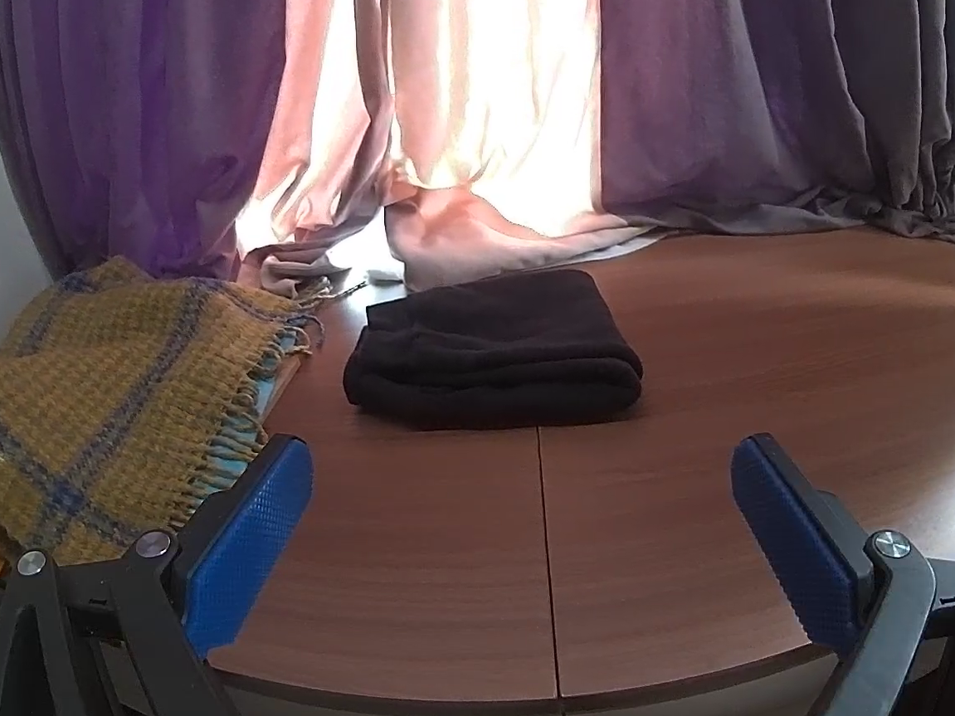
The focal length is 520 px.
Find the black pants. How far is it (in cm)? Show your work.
Location: (494, 364)
Endpoints: (345, 366), (626, 341)
Size in pixels = sqrt((626 - 345)**2 + (366 - 341)**2) = 282 px
Physical size ~ 26.9 cm
Depth = focal length * physical size / size in pixels = 520 * 26.9 / 282 = 49.6 cm
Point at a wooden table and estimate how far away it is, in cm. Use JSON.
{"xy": [694, 518], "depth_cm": 36.0}
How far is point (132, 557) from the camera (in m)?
0.06
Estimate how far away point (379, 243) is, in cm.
73.0
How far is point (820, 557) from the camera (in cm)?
7.0
